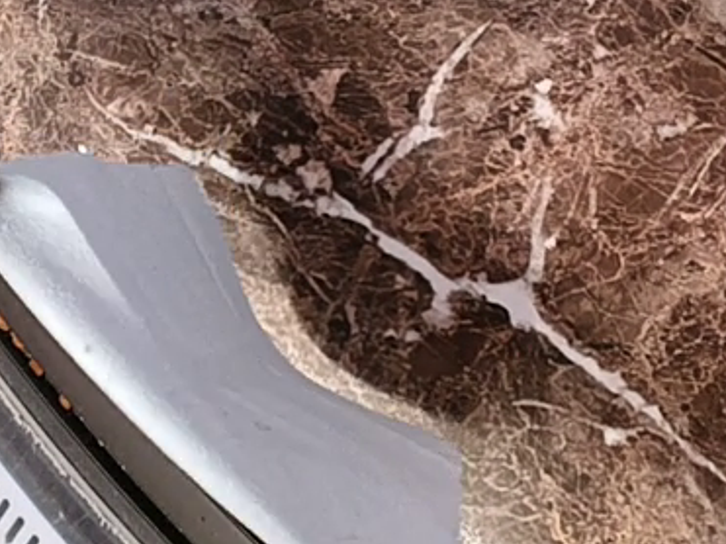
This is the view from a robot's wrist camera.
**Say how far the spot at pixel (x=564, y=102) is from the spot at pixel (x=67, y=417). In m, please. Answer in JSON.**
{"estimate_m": 0.232}

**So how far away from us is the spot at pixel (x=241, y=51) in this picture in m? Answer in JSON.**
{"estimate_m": 0.249}

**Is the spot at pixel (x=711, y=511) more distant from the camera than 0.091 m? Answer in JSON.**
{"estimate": true}

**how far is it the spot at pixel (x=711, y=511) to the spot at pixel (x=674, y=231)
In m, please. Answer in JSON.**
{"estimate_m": 0.100}

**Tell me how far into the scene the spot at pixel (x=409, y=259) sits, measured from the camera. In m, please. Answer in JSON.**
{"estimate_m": 0.232}

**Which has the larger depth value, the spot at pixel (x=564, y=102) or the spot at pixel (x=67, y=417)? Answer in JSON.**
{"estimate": "spot at pixel (x=67, y=417)"}

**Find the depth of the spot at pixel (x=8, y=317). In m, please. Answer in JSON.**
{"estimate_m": 0.267}

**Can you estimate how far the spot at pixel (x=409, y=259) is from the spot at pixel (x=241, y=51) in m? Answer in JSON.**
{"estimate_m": 0.104}

